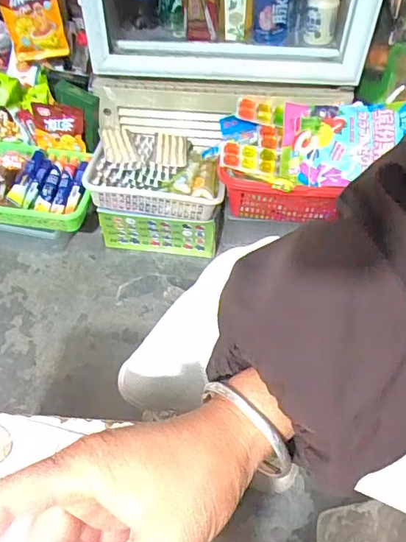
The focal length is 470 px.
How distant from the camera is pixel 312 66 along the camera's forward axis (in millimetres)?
910

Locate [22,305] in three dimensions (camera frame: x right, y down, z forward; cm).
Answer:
(-35.6, 6.9, 91.1)

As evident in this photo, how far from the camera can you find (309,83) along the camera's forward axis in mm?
914

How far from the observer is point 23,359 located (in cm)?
84.1

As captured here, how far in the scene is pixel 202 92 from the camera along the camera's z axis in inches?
36.98

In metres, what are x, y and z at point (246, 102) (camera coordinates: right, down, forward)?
(0.081, -0.314, 0.901)

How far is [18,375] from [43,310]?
0.466 feet

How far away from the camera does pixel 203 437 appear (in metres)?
0.219

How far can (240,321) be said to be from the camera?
0.771ft

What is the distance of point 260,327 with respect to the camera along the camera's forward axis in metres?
0.232

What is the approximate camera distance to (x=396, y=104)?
84.8 cm

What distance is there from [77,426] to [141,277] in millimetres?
634

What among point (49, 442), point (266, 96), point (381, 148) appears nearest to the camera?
point (49, 442)

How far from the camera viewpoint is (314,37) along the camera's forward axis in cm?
92.7

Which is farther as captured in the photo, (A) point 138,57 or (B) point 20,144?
(B) point 20,144

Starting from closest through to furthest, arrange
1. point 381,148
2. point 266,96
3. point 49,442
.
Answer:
point 49,442 → point 381,148 → point 266,96

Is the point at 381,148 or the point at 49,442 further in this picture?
the point at 381,148

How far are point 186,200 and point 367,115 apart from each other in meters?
0.357

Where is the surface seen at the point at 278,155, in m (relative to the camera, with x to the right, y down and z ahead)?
(0.139, -0.212, 0.886)

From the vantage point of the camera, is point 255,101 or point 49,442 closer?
point 49,442

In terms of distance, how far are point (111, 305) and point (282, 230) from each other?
0.390m

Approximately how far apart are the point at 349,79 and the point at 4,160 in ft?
2.292

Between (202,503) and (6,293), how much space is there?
2.723 ft
